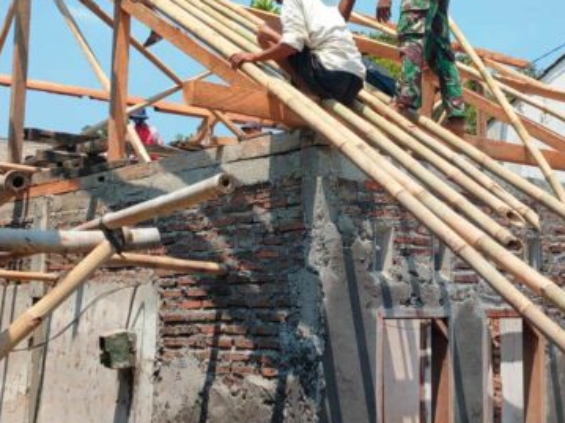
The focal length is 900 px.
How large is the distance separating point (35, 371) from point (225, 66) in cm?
323

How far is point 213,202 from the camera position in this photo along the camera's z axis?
5601 millimetres

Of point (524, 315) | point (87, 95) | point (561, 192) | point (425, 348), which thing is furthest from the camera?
point (87, 95)

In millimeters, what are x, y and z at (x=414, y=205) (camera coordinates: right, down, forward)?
(548, -26, 3679)

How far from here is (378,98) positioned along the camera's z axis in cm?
556

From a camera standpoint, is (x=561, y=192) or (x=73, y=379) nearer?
(x=561, y=192)

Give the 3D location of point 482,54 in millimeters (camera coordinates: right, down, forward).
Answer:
(2036, -1605, 8935)

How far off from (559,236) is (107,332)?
10.7 feet

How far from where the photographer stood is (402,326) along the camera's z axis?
6495 millimetres

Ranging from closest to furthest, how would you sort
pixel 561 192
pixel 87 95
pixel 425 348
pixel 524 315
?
pixel 524 315 < pixel 561 192 < pixel 425 348 < pixel 87 95

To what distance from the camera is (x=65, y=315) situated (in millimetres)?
6952

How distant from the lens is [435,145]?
4750 millimetres

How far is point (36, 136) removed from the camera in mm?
7838

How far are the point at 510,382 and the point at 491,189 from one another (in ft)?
7.52

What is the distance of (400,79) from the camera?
5429mm

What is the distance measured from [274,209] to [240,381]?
995 millimetres

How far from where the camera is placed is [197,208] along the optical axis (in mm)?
5727

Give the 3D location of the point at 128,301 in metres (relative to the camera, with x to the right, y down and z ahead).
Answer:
(-1.04, 0.60, 6.23)

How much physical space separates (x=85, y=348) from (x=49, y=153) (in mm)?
1597

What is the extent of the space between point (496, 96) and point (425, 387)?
78.5 inches

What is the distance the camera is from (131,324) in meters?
6.18

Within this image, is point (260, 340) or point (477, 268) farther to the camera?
point (260, 340)

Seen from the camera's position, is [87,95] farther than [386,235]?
Yes
